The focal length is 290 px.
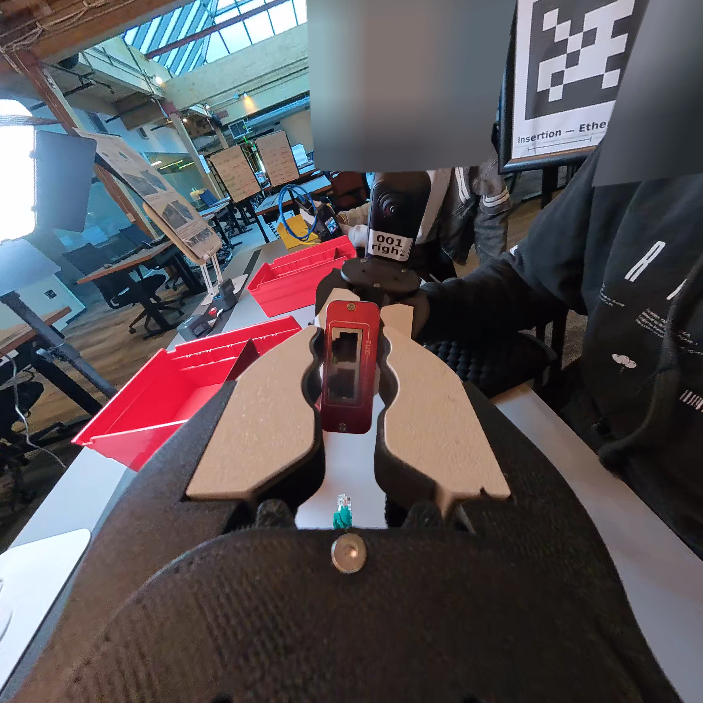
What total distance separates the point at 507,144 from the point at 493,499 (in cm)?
74.4

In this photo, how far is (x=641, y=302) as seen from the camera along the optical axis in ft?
0.825

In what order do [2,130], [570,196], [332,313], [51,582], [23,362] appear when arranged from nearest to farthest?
[332,313] → [570,196] → [51,582] → [2,130] → [23,362]

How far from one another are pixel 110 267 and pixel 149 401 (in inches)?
120.44

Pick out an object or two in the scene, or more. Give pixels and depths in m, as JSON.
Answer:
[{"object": "white worktop", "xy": [593, 490], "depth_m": 0.261}]

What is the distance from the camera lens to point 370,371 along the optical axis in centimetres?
12.9

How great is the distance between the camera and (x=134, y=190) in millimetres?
899

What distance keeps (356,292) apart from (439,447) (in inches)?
7.88

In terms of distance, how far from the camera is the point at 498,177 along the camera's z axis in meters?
0.863

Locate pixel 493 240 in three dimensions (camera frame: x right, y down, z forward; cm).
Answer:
(47.6, -37.4, 99.2)

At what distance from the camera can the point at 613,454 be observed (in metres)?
0.249

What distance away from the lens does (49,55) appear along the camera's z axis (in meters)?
3.579

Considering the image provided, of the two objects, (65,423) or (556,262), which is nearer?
(556,262)

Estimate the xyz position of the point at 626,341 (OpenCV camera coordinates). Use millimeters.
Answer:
(245, -9, 262)

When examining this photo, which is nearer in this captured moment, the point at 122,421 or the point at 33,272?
the point at 122,421

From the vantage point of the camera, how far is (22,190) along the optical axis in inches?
19.67

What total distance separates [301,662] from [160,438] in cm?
42.5

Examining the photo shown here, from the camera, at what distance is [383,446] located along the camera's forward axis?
7.3 centimetres
